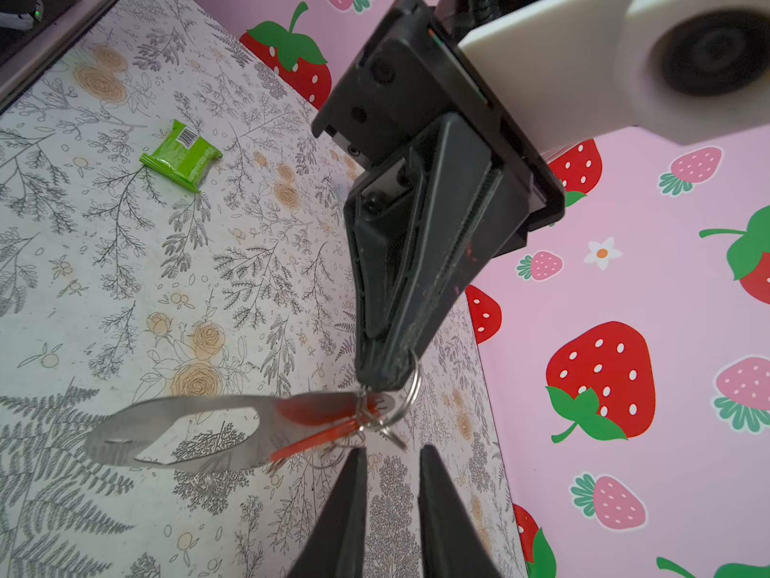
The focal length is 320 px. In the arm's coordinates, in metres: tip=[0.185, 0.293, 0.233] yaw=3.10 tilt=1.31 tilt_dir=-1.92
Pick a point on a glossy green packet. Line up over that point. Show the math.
Glossy green packet: pixel (185, 155)
Going straight down, the gripper lands at: (126, 529)
Error right in the image ~ -0.086 m (measured in the arm's xy plane; from this camera angle, the point appears right of the landing spot)
Error up in the image ~ 0.289 m
Image right, in the arm's axes = (cos(yaw), sin(yaw)) = (cos(3.10), sin(3.10)) = (-0.999, 0.042)
Image up, in the arm's axes = (-sin(yaw), cos(yaw)) = (-0.042, -0.999)
Move = error right * image right + error up * image up = -0.086 * (-0.999, 0.042) + 0.289 * (-0.042, -0.999) = (0.074, -0.292) m
Goal = tip + move = (0.185, 0.293) + (0.074, -0.292) = (0.259, 0.001) m
Distance to move = sqrt(0.074**2 + (-0.292)**2) = 0.301 m
Lined up before moving (within 0.02 m)? 0.301 >= 0.02, so no
